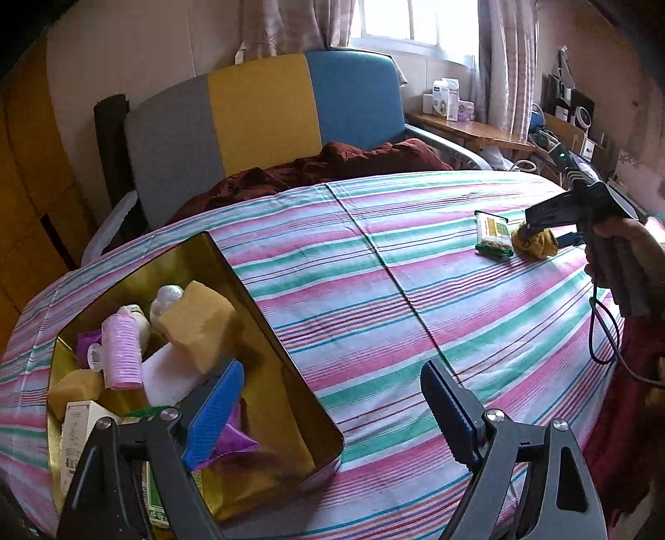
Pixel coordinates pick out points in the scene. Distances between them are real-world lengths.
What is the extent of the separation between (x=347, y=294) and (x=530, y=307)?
21.3 cm

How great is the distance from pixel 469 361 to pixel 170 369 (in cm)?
26.0

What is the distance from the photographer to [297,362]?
208 mm

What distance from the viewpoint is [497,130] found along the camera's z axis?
3.199 feet

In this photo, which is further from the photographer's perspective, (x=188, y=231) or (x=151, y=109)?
(x=151, y=109)

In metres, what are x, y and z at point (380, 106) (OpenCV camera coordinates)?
(0.195, -0.728, 0.805)

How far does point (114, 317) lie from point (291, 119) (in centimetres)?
87.2

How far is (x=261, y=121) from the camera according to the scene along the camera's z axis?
737mm

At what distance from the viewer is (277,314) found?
24.6 centimetres

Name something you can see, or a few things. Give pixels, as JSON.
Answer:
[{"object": "gold tin", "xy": [266, 332]}]

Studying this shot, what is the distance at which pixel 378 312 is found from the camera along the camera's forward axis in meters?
0.238

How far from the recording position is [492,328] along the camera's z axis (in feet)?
0.703

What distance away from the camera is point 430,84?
100.1 cm

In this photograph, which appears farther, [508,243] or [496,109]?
[496,109]

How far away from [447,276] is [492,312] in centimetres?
6.7

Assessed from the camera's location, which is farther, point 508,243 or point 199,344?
point 508,243

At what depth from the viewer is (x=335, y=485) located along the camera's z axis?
0.450 feet

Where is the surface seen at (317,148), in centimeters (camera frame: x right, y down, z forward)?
(-5.0, -53.0, 84.2)
